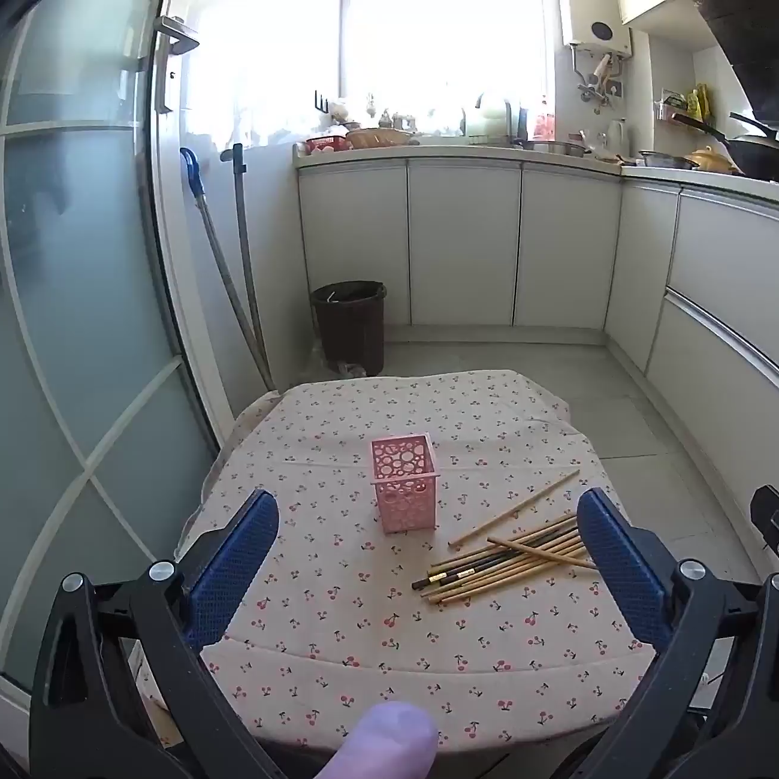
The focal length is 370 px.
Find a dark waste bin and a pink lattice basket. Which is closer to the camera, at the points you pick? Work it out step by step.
Dark waste bin: pixel (347, 309), depth ≈ 111.2 cm
Pink lattice basket: pixel (404, 464), depth ≈ 46.2 cm
Depths: 46.2 < 111.2
Closer to the camera: pink lattice basket
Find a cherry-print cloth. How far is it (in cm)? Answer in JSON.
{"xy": [331, 634], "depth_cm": 32.2}
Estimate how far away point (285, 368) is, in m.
1.16
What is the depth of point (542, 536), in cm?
42.9
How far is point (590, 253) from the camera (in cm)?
126.0
